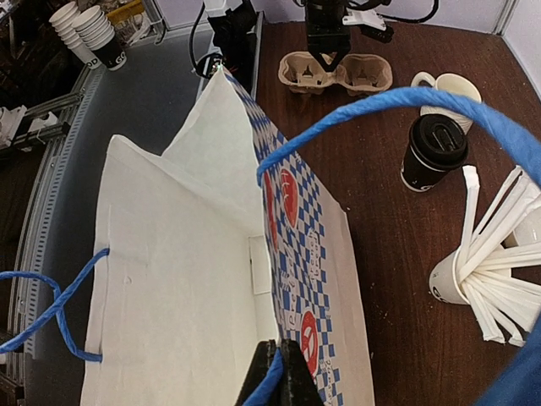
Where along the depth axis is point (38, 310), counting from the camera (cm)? about 42.8 centimeters
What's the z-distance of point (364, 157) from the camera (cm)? about 46.5 centimeters
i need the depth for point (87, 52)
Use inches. about 24.7 inches
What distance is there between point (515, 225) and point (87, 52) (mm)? about 993 millimeters
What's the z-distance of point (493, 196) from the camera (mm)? about 406 millimeters
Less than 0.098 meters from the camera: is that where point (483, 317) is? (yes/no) no
